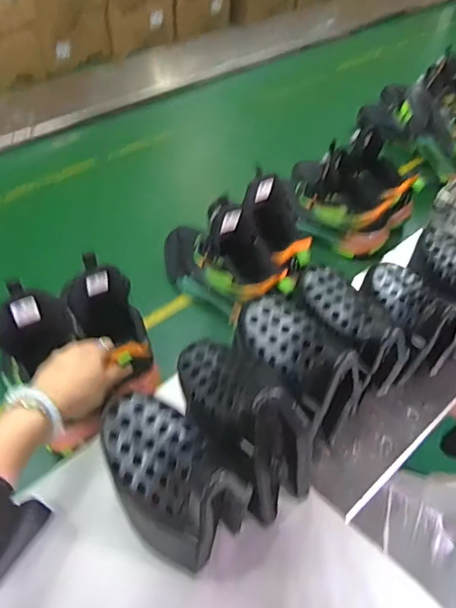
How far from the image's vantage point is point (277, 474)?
0.44 meters

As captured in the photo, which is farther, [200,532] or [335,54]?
[335,54]

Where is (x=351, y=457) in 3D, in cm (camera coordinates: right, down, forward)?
(14.9, 18.6, 58.0)

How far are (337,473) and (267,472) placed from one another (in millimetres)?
186

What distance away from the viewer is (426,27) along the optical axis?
1586 mm

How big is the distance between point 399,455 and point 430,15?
5.345 ft

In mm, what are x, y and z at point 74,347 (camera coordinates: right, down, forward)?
(-169, 47, 528)

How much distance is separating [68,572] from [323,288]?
399 mm

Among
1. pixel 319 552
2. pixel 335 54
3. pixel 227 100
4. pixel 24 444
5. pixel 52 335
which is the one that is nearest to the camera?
pixel 24 444

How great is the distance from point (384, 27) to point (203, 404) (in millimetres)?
1578

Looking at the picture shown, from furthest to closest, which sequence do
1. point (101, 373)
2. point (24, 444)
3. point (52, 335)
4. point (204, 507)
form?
point (52, 335)
point (101, 373)
point (24, 444)
point (204, 507)

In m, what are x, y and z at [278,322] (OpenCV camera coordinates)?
(0.056, 0.020, 0.527)

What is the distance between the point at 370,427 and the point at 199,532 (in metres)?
0.33

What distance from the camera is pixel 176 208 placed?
1367 millimetres

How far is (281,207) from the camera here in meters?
0.78

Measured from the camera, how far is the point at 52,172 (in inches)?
41.71

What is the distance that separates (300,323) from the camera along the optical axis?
20.51 inches

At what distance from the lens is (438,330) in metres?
0.58

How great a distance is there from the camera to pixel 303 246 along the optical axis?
723 millimetres

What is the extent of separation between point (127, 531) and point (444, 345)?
448 mm

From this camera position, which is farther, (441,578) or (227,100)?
(227,100)

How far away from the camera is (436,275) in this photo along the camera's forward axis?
636mm

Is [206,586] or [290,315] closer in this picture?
[206,586]
